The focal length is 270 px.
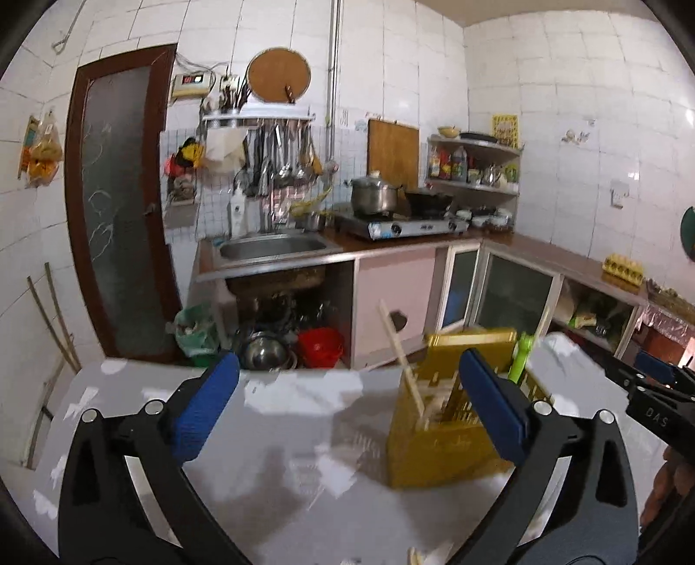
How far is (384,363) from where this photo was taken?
4.593 feet

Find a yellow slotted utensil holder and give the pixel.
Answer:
[452, 417]

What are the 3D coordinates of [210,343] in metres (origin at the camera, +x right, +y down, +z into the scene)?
(-0.600, 0.291, 1.043)

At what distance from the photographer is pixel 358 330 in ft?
4.153

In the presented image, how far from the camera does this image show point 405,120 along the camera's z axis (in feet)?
5.280

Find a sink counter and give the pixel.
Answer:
(269, 252)

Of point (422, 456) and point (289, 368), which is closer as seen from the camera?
point (422, 456)

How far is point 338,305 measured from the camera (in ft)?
4.177

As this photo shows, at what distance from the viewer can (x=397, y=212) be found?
152.6 centimetres

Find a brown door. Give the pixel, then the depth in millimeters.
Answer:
(122,208), 993 millimeters

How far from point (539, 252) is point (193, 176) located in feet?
6.271

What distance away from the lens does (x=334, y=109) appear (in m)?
1.339

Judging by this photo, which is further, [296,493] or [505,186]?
[505,186]

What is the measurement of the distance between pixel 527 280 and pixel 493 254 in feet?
0.896

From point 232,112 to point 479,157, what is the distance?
172.3cm

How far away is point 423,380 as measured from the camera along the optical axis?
0.822 feet

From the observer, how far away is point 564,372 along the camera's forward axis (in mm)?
366

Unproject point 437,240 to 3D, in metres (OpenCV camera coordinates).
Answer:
(0.461, -0.188, 1.322)

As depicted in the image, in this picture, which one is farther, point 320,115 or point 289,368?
point 320,115

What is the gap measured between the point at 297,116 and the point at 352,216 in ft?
2.019
